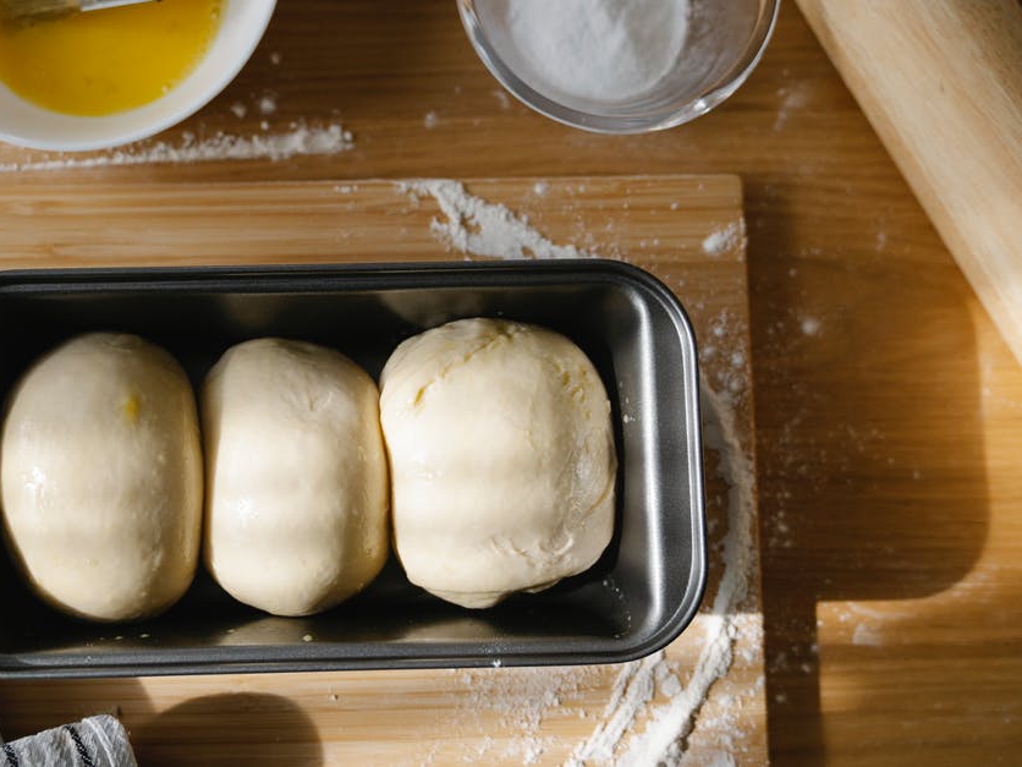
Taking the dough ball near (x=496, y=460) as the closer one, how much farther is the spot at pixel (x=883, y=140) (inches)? 3.5 inches.
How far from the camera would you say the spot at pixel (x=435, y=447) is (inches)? 16.8 inches.
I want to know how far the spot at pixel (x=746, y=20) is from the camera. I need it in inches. 19.3 inches.
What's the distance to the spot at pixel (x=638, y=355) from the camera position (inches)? 17.0 inches.
